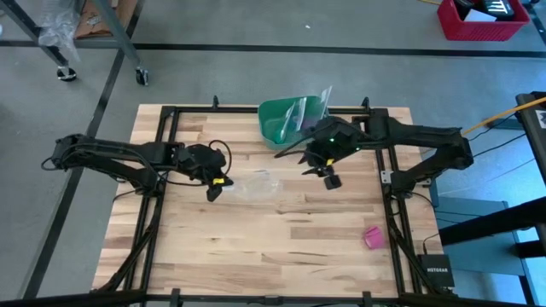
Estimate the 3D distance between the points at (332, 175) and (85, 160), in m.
0.681
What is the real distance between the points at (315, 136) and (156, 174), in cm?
57.5
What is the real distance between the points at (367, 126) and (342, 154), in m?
0.096
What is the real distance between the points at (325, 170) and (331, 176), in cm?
3.4
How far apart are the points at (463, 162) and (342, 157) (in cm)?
29.3
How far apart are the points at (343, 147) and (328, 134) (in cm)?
8.3
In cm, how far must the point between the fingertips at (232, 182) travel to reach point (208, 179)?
10.2
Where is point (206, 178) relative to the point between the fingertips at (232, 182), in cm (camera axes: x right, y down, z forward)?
-6.7, -2.2, -8.5
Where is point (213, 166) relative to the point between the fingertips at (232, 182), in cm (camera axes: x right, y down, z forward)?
-4.0, -5.9, -10.2
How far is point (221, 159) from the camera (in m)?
0.797
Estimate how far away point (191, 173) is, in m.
0.791
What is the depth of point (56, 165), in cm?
71.2
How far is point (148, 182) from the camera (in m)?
0.912
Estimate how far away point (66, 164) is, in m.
0.705
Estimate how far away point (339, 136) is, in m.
0.621
